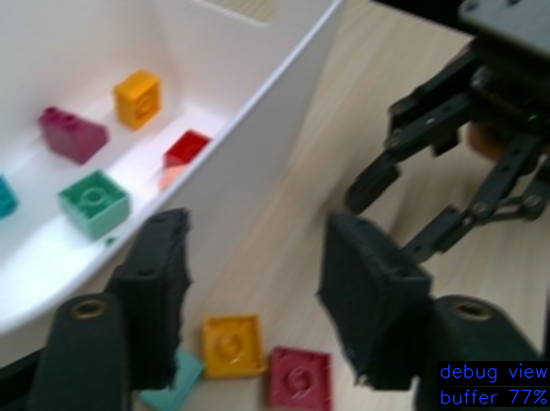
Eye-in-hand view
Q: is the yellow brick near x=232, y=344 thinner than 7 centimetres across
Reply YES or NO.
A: YES.
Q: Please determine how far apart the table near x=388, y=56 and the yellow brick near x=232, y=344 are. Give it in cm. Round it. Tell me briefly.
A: I get 35 centimetres.
